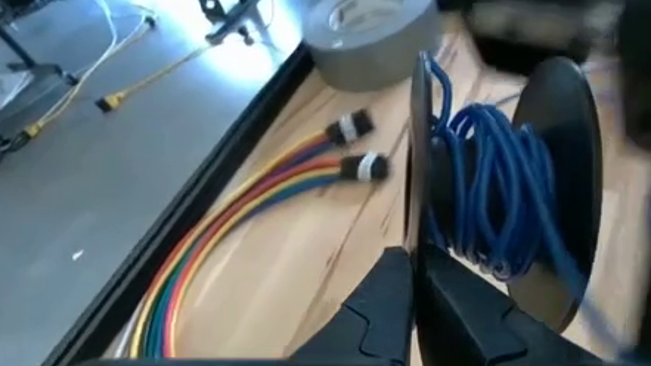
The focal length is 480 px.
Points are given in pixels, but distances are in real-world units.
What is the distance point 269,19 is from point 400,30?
247.9cm

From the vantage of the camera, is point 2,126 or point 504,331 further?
point 2,126

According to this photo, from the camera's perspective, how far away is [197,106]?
2293 mm

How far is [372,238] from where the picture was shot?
344 millimetres

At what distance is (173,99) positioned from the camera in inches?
95.42

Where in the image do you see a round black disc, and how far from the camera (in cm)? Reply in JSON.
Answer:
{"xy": [564, 173], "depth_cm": 11.2}

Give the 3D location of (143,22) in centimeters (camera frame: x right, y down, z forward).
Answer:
(-123.0, -108.9, 334.5)

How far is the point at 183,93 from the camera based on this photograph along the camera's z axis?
2427 millimetres

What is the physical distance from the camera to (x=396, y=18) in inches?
17.54

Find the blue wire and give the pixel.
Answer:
(495, 186)

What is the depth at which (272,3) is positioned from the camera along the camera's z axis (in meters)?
2.893

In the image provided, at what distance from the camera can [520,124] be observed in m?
0.135

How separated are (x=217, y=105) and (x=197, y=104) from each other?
0.452 feet

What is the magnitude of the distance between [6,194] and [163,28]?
1.426 meters

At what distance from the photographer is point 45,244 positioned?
1.917 meters

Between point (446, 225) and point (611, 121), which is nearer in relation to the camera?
point (446, 225)

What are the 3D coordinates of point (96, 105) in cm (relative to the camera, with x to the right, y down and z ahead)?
(-122.8, -41.7, 265.9)

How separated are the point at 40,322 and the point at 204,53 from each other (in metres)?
1.617

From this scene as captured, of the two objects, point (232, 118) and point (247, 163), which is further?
point (232, 118)
